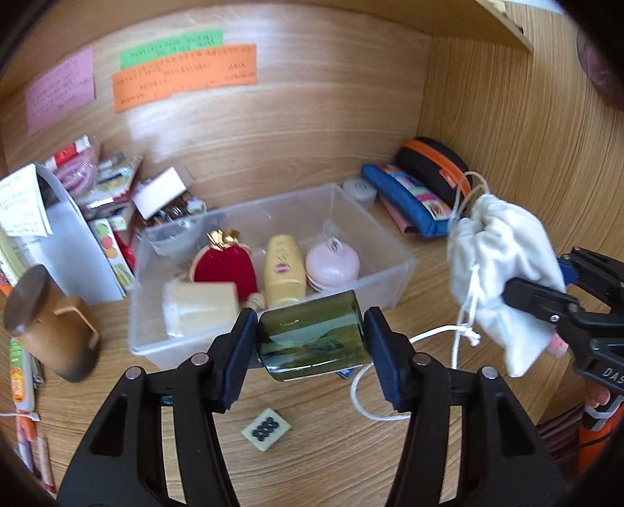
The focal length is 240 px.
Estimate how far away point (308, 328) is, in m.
0.12
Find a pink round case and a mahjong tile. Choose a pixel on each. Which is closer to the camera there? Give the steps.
Pink round case: pixel (332, 265), depth: about 25.5 cm
Mahjong tile: pixel (266, 428), depth: about 15.0 cm
Compare the depths: 15.0 < 25.5
Closer to the camera: mahjong tile
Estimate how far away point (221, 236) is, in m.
0.27
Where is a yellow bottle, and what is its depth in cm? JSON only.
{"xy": [284, 271], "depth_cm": 25.9}
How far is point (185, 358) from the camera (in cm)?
16.4
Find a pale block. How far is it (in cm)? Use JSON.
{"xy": [199, 308], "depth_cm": 18.3}
